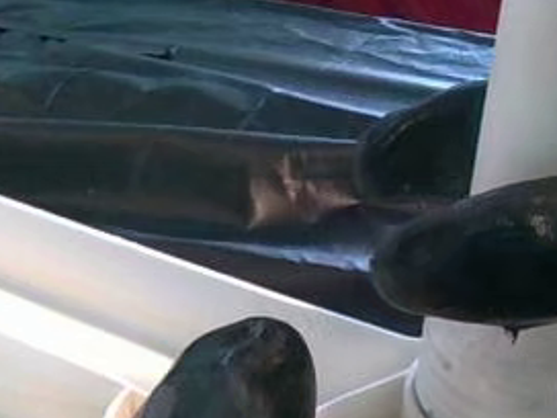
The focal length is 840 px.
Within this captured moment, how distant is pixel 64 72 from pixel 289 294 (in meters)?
0.234

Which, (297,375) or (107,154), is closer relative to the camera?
(297,375)

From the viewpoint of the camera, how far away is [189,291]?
0.233m

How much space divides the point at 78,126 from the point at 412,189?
235mm

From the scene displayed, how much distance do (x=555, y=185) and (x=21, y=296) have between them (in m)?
0.179

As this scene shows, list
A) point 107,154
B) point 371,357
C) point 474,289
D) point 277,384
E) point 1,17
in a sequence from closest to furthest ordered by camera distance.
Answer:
1. point 277,384
2. point 474,289
3. point 371,357
4. point 107,154
5. point 1,17

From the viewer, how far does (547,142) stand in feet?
0.488

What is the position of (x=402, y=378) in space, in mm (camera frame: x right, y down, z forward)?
(30, 41, 193)

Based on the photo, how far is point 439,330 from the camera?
170 mm

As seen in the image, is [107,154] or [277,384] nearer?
[277,384]

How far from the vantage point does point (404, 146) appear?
19.6cm

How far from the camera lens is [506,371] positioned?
0.521 feet

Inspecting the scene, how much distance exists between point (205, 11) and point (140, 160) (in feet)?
0.834

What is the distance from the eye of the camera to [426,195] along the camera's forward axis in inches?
7.95

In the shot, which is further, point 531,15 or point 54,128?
point 54,128

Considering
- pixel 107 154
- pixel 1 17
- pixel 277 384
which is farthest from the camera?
pixel 1 17

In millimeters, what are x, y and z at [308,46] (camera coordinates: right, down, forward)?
(21, -104, 537)

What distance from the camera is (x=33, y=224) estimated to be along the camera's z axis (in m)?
0.261

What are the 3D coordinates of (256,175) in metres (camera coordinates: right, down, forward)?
(-0.008, -0.015, 0.361)

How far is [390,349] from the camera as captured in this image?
0.683 feet

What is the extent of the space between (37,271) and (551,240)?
0.175 meters

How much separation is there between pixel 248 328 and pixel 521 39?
0.081m

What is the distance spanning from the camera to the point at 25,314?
242 millimetres
